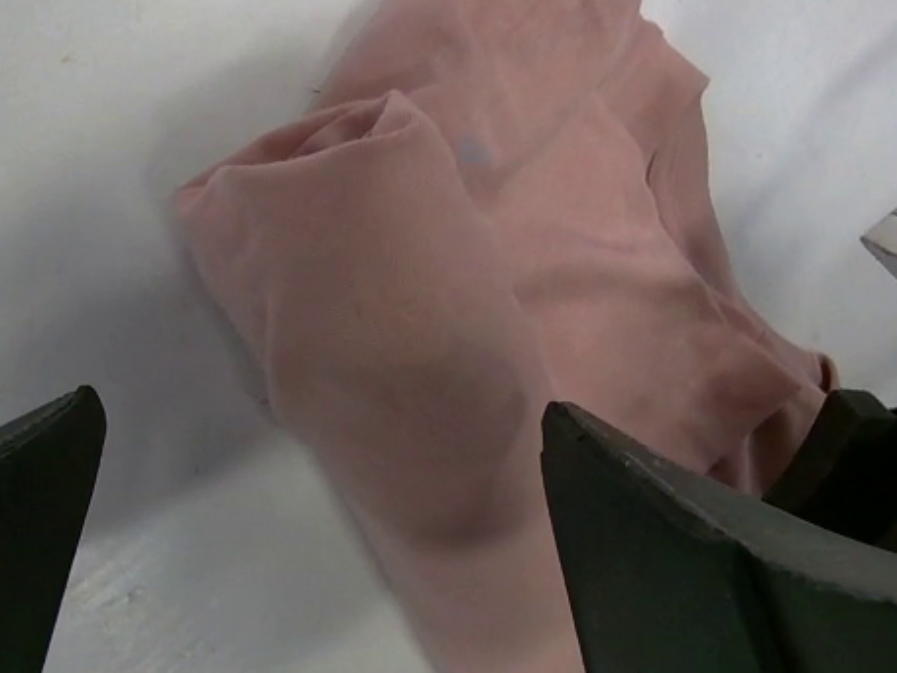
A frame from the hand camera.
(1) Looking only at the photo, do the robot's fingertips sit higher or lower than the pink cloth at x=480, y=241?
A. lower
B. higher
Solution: A
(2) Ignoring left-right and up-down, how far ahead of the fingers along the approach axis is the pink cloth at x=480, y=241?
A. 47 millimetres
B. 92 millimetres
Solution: A
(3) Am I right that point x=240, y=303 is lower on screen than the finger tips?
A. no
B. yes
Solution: A
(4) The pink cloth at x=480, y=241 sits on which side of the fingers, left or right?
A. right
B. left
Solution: A
